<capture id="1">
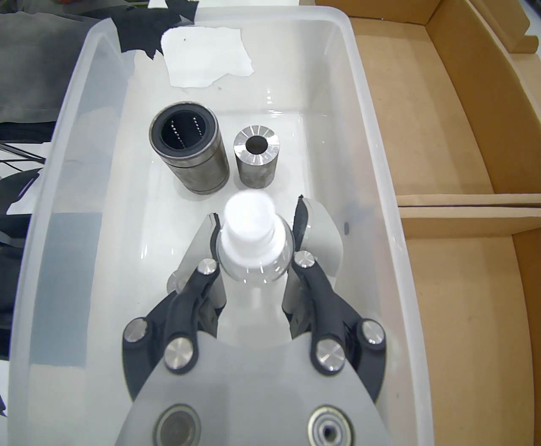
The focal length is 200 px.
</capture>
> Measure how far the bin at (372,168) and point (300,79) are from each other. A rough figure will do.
14 centimeters.
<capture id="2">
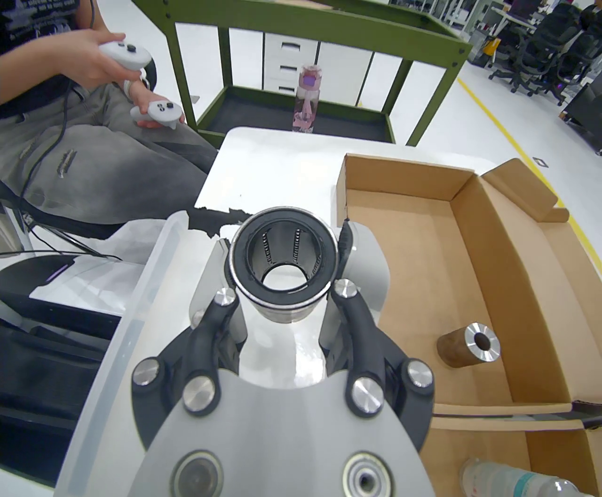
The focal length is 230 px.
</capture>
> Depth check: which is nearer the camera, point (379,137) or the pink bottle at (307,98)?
The pink bottle at (307,98).
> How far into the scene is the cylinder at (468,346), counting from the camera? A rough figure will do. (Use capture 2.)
22 centimeters.
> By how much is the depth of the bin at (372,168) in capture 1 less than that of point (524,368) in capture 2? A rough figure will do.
11 centimeters.
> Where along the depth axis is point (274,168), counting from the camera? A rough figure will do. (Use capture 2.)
42 centimeters.
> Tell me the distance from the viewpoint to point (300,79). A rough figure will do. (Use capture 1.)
20 centimeters.
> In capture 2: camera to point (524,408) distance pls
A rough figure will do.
17 centimeters.
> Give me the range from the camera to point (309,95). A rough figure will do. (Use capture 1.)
21 centimeters.
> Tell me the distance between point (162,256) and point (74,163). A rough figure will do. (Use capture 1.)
10 centimeters.
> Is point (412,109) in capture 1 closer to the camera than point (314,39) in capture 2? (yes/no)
Yes.
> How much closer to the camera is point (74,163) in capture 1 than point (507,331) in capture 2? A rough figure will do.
13 centimeters.
